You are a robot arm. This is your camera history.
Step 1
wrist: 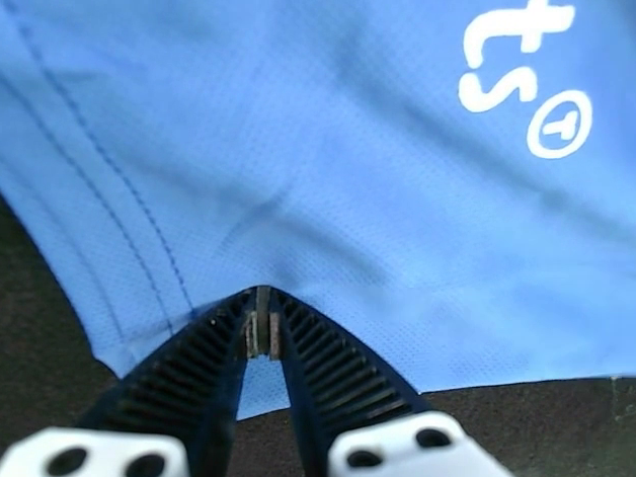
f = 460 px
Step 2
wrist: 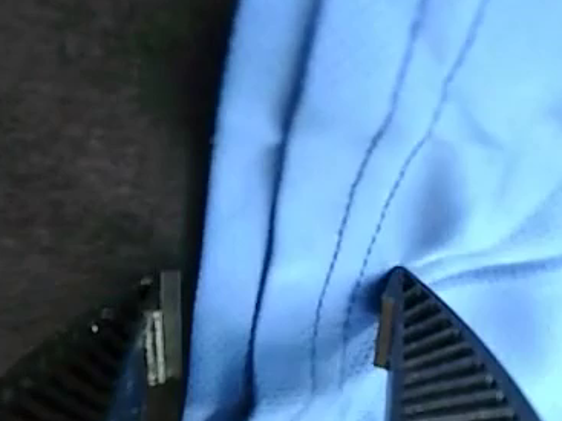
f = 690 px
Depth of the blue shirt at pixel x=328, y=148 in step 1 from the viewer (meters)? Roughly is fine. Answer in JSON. {"value_m": 0.11}
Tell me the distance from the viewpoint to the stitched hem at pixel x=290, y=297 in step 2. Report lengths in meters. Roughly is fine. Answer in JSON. {"value_m": 0.13}
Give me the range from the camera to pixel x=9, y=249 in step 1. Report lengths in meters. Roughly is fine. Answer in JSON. {"value_m": 0.12}
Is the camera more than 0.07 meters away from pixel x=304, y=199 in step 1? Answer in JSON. {"value": true}
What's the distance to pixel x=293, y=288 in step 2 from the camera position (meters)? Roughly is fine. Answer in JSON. {"value_m": 0.13}
